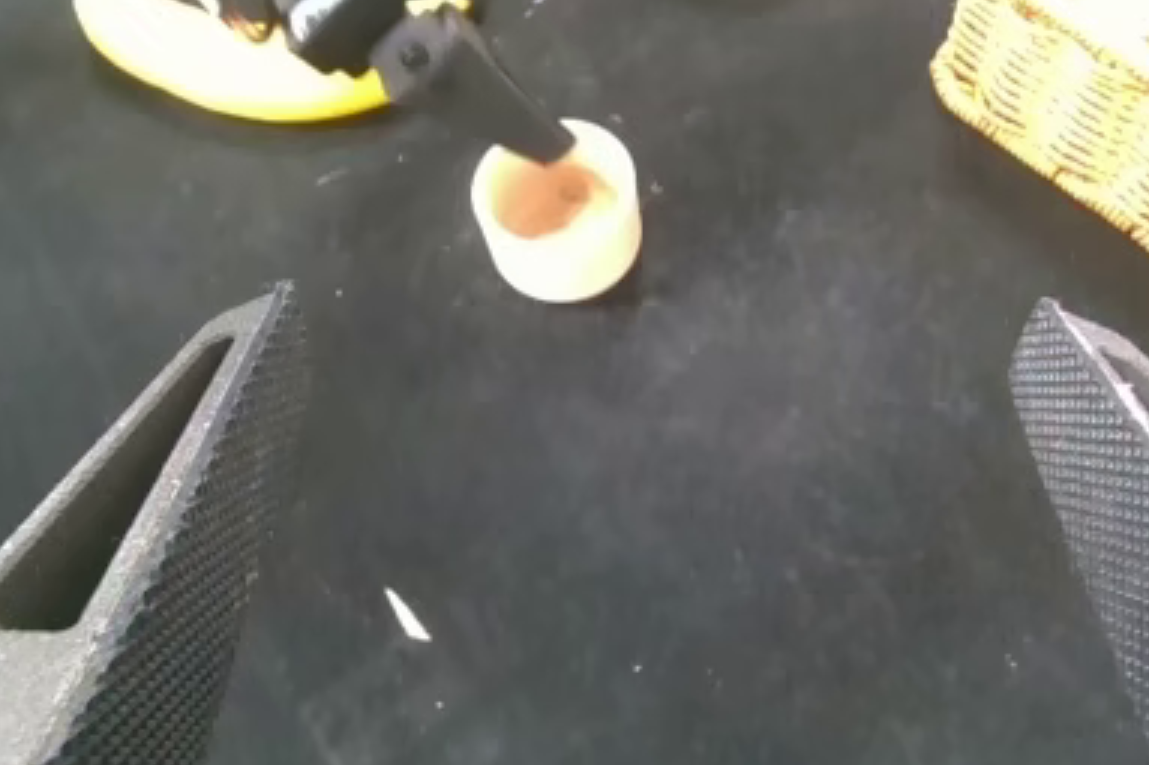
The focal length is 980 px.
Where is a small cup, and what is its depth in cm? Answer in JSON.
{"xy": [556, 211], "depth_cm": 33.6}
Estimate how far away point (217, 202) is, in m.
0.395
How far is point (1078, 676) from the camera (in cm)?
27.3
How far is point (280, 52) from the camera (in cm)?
39.2
